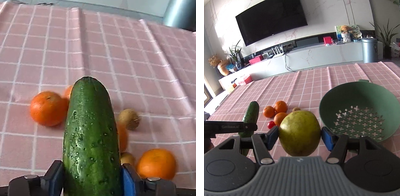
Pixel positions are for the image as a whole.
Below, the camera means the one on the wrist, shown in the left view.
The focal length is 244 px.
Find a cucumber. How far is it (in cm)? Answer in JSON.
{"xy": [92, 163], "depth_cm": 13.1}
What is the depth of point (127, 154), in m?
0.264
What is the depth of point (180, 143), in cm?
32.0
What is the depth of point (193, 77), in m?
0.454
